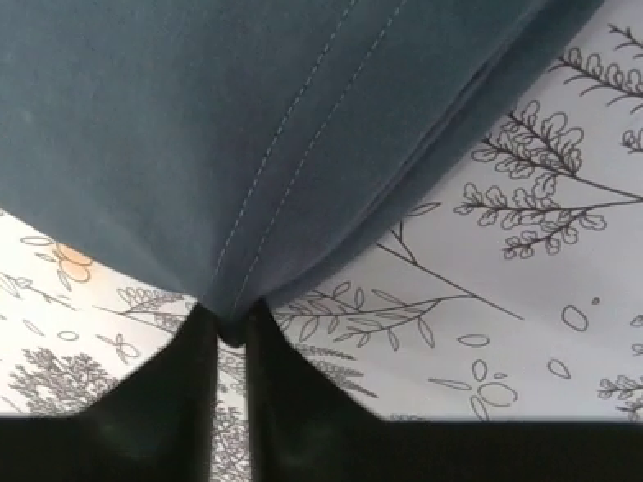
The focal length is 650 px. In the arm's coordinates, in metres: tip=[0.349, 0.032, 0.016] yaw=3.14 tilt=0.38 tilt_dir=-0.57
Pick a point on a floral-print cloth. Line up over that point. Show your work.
Floral-print cloth: pixel (573, 277)
Where the gripper would land: (237, 293)
Offset right in the picture ≈ 0.066 m
Offset up in the picture ≈ 0.025 m
Picture right, in the arm's axes = (cos(yaw), sin(yaw)) = (cos(3.14), sin(3.14)) = (-1.000, 0.002)
Picture up, in the arm's axes = (-sin(yaw), cos(yaw)) = (-0.002, -1.000)
Move = offset right · picture right + offset up · picture up = 0.066 · (-1.000, 0.002) + 0.025 · (-0.002, -1.000) = (-0.066, -0.025) m
Target = tip + move = (0.349, 0.032) + (-0.066, -0.025) = (0.283, 0.007) m
Length of the move = √((-0.066)² + (-0.025)²) = 0.071 m
Lined up already (within 0.02 m)? 0.071 ≥ 0.02, so no
